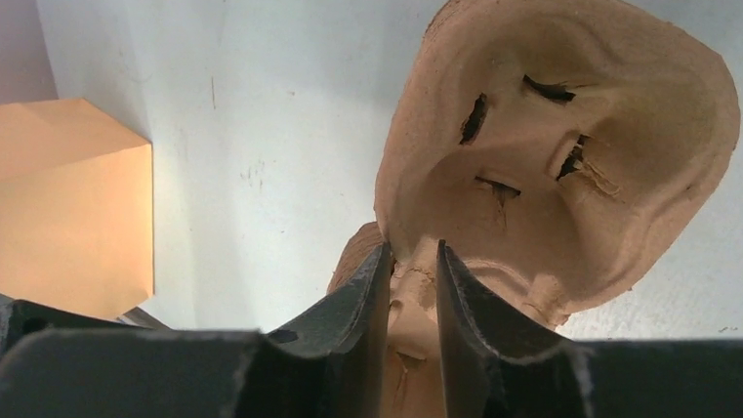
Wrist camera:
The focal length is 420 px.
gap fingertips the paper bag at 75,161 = 35.3 cm.
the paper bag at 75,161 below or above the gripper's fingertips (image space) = Above.
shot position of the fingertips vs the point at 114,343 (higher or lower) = Higher.
